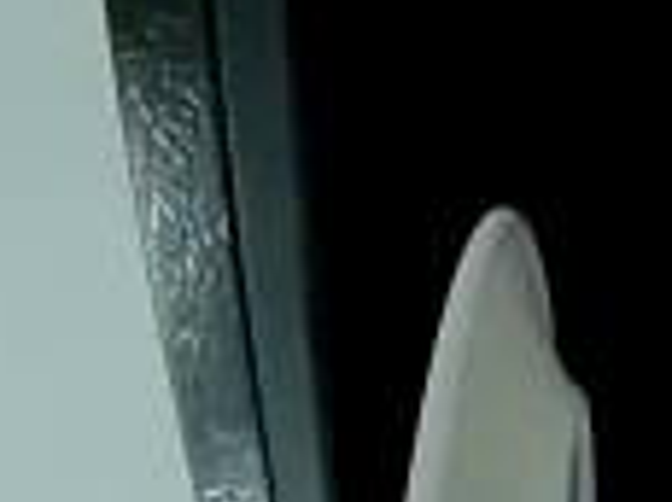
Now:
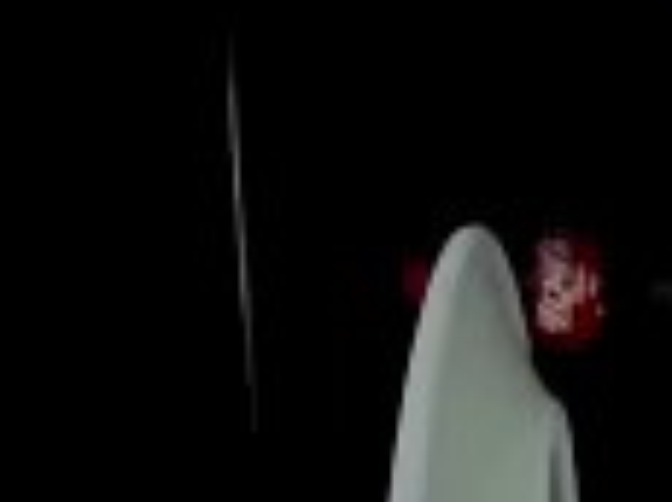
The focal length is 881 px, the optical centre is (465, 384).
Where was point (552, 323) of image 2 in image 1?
out of view
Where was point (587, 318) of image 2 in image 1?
out of view
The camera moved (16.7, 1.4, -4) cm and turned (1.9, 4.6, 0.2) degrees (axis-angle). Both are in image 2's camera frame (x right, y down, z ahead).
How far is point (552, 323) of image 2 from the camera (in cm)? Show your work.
Same point in image 1: out of view, so can't triangulate
Depth ≈ 39.6 cm
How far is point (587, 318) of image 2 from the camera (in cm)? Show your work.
Same point in image 1: out of view, so can't triangulate
Depth ≈ 39.5 cm
